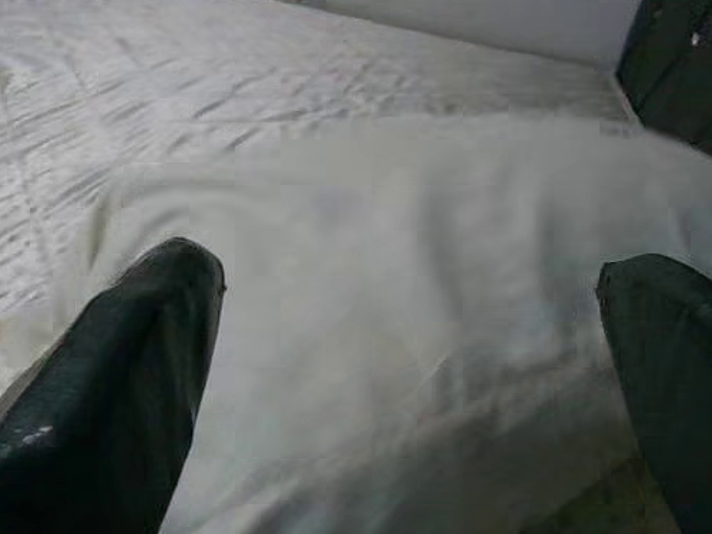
Q: How far does the point at [360, 325] lie from the point of view of this shot?
A) 230 mm B) 51 mm C) 487 mm D) 108 mm
A: A) 230 mm
Q: Compute the depth of the pillow at [456, 296] in camera coordinates.
A) 251 mm B) 528 mm C) 120 mm D) 1110 mm
A: A) 251 mm
Q: How far off is the point at [469, 185] from whoever took this picture?
A) 315 mm B) 681 mm
A: A) 315 mm
